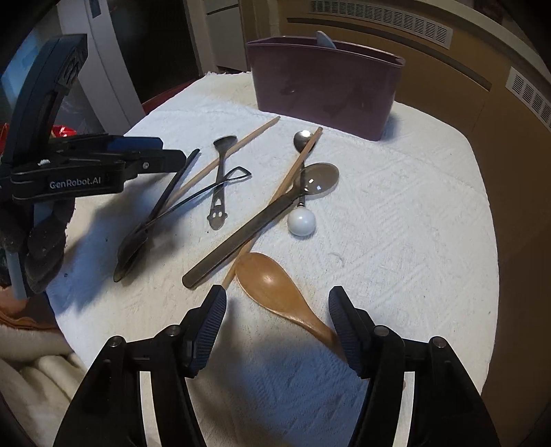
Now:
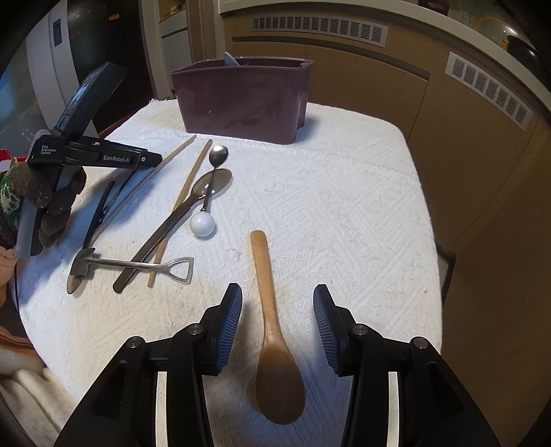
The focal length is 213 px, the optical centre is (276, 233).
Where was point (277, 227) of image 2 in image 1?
[377, 234]
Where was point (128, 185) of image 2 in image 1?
[192, 165]
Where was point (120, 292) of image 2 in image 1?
[191, 291]
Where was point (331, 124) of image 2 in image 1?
[410, 125]
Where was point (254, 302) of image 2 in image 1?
hidden
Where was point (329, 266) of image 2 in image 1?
[423, 281]
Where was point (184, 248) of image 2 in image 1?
[276, 246]
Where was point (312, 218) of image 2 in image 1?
[408, 228]
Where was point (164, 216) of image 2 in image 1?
[247, 204]
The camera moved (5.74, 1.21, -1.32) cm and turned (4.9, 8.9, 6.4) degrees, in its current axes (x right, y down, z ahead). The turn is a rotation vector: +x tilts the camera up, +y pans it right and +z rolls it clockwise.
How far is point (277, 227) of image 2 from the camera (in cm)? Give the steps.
Match in image 1: (377, 234)
Lens distortion: too large to triangulate
Depth by eye ≈ 18.5 cm
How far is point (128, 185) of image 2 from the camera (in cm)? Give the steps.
Match in image 1: (192, 165)
Lens distortion: too large to triangulate
Depth by eye ≈ 22.1 cm
